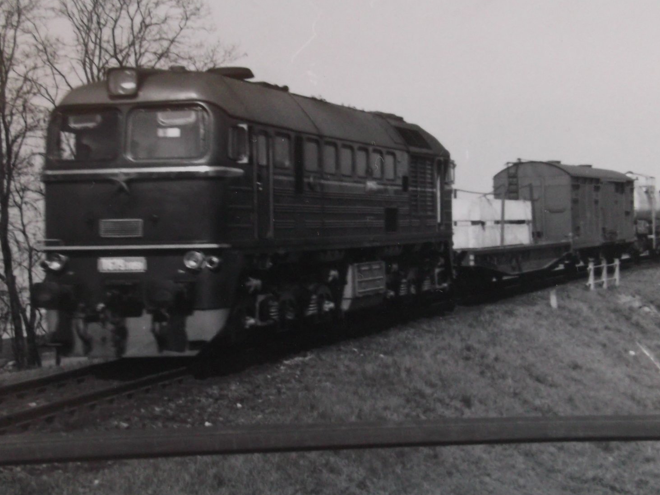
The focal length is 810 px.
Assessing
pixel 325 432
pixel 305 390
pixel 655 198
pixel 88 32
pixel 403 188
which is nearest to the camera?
pixel 325 432

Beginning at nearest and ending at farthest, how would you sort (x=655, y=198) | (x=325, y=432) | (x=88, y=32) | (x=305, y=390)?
(x=325, y=432) → (x=305, y=390) → (x=88, y=32) → (x=655, y=198)

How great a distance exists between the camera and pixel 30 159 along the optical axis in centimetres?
2106

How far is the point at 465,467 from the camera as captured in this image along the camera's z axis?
826 cm

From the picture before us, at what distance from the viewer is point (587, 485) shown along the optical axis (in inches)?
366

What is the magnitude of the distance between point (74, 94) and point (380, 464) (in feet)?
19.2

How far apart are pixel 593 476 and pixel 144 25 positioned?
19484 millimetres

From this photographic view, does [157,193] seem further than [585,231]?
No

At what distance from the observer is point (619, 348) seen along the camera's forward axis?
16.3m

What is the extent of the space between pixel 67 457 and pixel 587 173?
80.4 ft

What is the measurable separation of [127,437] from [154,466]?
143 inches

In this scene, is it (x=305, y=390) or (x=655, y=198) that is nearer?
(x=305, y=390)

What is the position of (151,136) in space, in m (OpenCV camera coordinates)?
(-2.09, -1.30, 9.43)

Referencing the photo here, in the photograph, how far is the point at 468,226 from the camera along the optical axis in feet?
62.5

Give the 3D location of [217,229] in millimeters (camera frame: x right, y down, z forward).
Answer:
(-1287, -201, 9227)

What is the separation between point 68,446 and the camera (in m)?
2.61

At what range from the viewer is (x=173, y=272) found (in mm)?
9176

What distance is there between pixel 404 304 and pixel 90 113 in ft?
26.9

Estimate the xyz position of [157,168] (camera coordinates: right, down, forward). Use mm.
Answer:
(-1993, -913, 9321)

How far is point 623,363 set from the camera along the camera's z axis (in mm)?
15476

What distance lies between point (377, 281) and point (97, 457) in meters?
11.0

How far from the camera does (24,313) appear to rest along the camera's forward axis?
21.9 m

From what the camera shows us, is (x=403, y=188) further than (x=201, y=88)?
Yes
